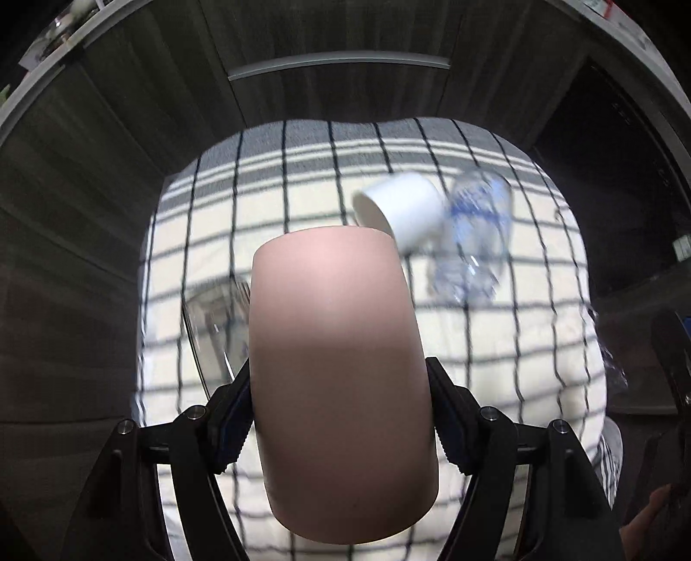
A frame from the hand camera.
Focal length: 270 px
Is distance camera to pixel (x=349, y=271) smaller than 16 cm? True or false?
true
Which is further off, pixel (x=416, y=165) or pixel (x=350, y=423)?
pixel (x=416, y=165)
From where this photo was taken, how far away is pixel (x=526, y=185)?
27.7 cm
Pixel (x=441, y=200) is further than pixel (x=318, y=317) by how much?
13.6 cm
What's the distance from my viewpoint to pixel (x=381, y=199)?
19.8 cm
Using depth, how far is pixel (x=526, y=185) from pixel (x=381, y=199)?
24.6 cm
